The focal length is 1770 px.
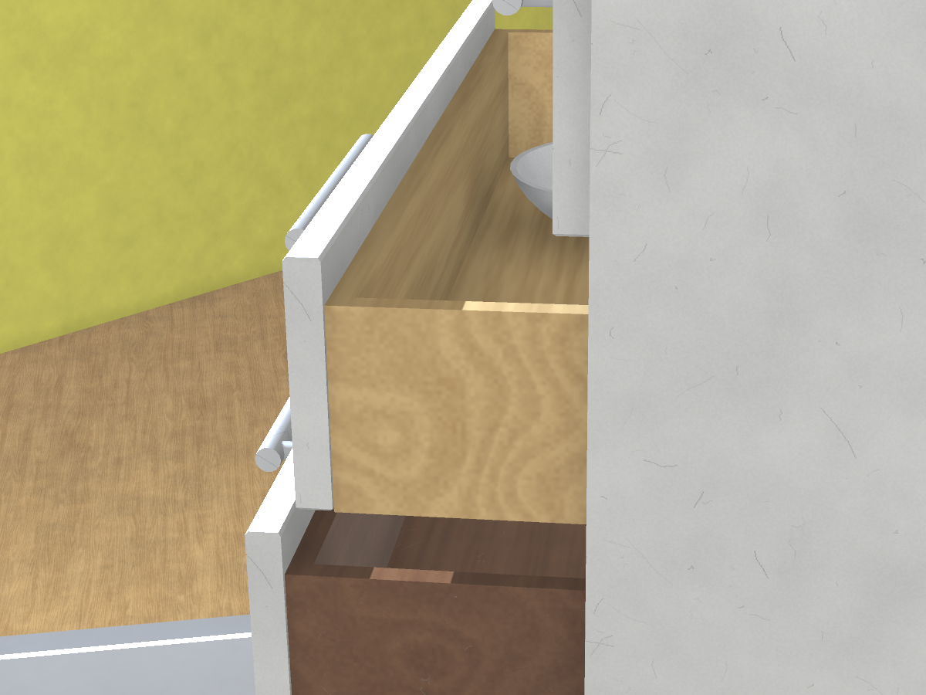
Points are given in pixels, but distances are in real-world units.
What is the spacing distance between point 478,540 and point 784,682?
0.699 feet

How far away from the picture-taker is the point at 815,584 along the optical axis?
1.786ft

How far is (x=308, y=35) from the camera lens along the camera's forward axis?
12.969 ft

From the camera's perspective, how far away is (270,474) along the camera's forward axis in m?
3.059

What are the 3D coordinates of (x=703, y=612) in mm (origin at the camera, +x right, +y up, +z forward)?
(75, -83, 553)

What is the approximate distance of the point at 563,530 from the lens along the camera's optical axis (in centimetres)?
75.5

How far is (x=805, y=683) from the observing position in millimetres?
557

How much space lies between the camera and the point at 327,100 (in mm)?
4039

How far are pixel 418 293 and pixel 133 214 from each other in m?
3.163

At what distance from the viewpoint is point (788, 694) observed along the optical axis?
56.0 cm

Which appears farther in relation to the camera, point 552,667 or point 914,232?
point 552,667

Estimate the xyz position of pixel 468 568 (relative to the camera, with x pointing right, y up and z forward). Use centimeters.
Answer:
(0.2, -9.0, 72.5)

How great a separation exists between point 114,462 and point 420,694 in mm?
2593

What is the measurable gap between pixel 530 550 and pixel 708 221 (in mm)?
264

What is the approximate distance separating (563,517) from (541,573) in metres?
0.164

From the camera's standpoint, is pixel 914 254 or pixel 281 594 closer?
pixel 914 254

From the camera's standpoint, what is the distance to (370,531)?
2.255 ft

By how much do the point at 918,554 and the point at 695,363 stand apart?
0.091 meters

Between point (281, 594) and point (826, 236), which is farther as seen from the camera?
point (281, 594)

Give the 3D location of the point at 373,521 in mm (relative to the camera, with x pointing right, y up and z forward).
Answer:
(-35, -68, 695)

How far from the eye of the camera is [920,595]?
1.774ft
